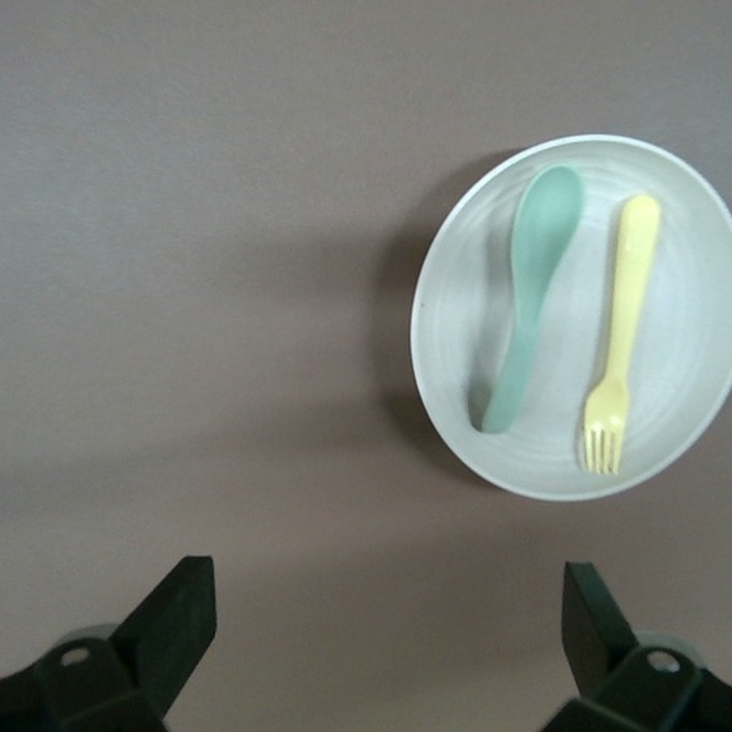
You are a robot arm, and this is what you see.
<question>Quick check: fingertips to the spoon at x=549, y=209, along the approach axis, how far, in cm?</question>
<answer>About 15.8 cm.</answer>
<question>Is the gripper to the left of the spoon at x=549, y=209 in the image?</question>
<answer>Yes.</answer>
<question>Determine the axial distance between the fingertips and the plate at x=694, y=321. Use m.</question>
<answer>About 0.202 m.</answer>
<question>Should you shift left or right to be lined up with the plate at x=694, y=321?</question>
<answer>Right.</answer>
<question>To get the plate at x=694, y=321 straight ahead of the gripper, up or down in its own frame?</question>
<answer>Up.</answer>
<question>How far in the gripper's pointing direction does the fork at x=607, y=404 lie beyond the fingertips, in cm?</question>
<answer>About 19.4 cm.</answer>
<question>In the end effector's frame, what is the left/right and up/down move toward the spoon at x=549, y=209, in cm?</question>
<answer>Right 7.4 cm, up 13.4 cm.</answer>
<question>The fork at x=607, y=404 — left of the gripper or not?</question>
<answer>No.</answer>
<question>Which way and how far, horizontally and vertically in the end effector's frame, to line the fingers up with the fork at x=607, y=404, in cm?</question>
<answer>Right 11.9 cm, up 2.6 cm.</answer>
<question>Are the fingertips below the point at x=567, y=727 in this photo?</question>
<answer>No.</answer>
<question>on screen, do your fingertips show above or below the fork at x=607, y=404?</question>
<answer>Below.</answer>
